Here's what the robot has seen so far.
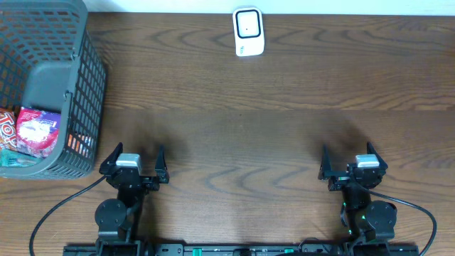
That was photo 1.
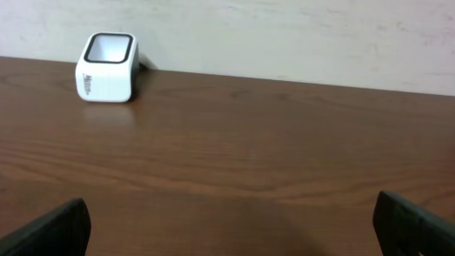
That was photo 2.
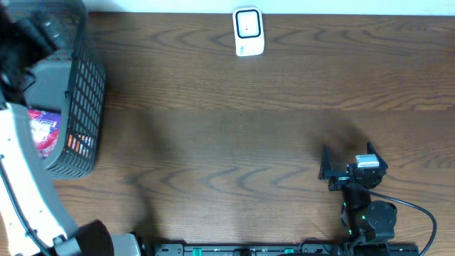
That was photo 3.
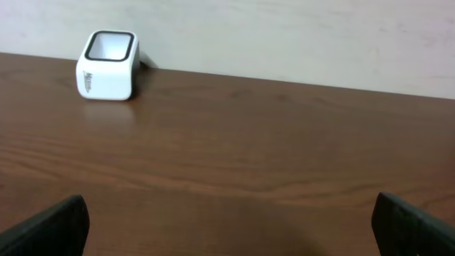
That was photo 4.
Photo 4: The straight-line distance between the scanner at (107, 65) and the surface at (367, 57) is 492 mm.
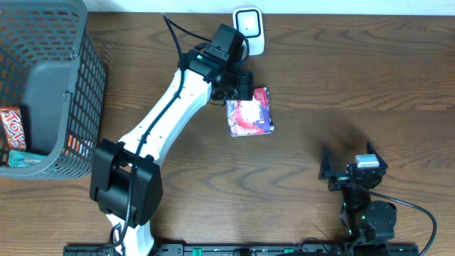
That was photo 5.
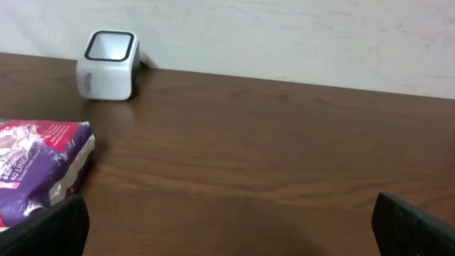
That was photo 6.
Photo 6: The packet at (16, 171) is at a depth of 242 mm.
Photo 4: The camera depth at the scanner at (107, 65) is 444 mm.
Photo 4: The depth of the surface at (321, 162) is 383 mm.
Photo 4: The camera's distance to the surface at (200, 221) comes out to 290 mm.
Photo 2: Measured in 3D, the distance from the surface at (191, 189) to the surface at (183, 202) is 21 mm.
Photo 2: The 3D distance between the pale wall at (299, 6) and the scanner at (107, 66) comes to 359 mm.
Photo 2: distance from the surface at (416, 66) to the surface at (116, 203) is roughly 608 mm
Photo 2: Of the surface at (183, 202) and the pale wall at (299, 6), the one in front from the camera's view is the surface at (183, 202).
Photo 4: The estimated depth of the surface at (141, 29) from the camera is 558 mm.
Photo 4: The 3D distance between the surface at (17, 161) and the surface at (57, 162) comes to 46 mm.
